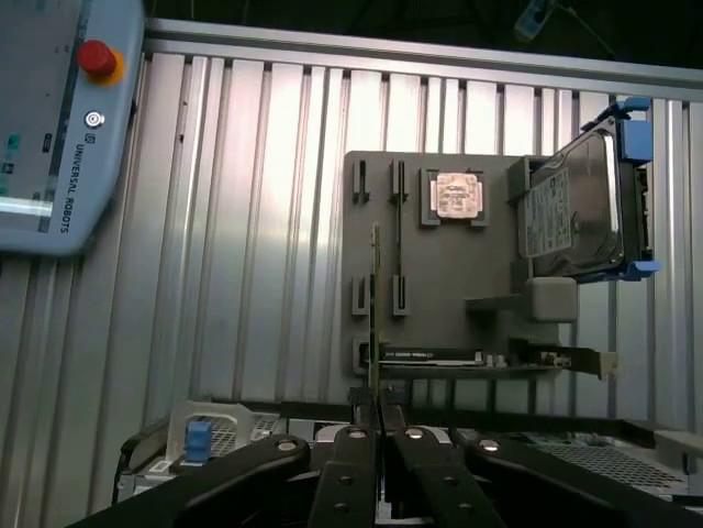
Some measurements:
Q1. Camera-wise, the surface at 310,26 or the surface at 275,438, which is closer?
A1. surface at 275,438

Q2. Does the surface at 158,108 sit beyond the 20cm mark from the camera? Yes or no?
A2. yes

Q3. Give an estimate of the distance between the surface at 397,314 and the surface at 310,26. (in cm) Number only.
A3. 121.2

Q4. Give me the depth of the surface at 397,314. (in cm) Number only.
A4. 38.4

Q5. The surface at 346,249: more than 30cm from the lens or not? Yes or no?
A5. yes

